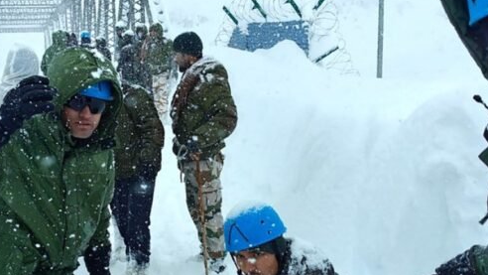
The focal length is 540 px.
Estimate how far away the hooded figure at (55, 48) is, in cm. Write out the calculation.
Opposite edges: (70, 34), (40, 68)
Real size ≈ 27.6 cm
Size in the image = sqrt((70 - 40)^2 + (68 - 34)^2) = 45 px
Depth = focal length * real size / size in the image = 540 * 27.6 / 45 = 331.2 cm
